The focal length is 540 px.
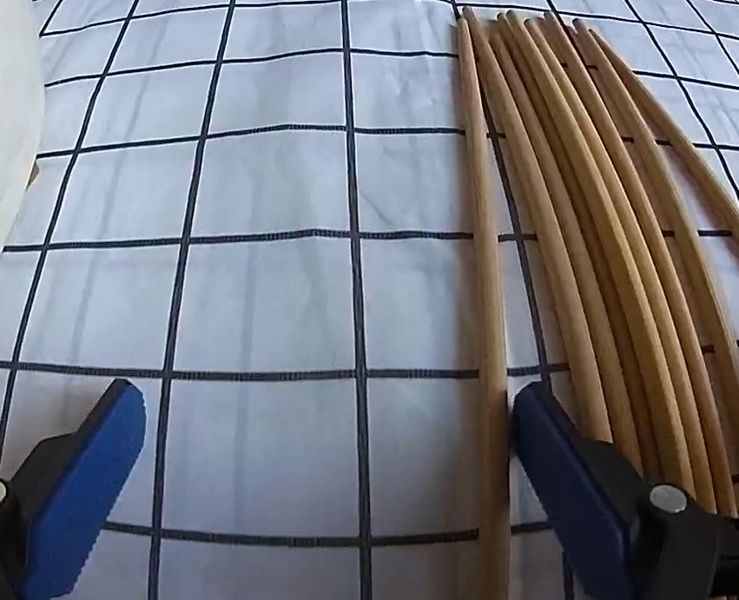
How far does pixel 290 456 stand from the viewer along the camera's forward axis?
0.117m

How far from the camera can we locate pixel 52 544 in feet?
0.217

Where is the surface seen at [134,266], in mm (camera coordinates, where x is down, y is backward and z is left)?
(-9, -138, 65)

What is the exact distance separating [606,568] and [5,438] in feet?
0.455

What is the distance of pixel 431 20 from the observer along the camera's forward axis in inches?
7.39

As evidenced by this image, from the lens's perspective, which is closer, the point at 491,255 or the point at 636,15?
the point at 491,255

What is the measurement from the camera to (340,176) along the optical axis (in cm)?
15.2

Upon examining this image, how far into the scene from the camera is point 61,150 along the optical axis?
15.7 centimetres

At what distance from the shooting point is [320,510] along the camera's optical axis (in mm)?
112

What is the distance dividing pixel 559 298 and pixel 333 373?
0.204 feet

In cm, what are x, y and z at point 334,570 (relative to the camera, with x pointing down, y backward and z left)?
(6.0, -10.6, 0.7)

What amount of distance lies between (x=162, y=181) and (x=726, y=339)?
0.174 meters

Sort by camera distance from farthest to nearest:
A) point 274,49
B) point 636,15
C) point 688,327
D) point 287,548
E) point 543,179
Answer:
1. point 636,15
2. point 274,49
3. point 543,179
4. point 688,327
5. point 287,548

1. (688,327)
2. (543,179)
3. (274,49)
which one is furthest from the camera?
(274,49)

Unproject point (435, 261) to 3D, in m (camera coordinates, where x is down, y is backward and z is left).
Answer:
(-0.010, -0.141, -0.018)

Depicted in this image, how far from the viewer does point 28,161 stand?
13.7cm

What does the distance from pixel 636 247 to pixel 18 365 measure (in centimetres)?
17.6

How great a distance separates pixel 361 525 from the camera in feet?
0.364

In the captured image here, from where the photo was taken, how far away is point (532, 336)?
134mm

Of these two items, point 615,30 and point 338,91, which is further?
point 615,30

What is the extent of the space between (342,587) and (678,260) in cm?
13.0

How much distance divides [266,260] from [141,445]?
0.191 feet

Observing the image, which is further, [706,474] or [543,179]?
[543,179]
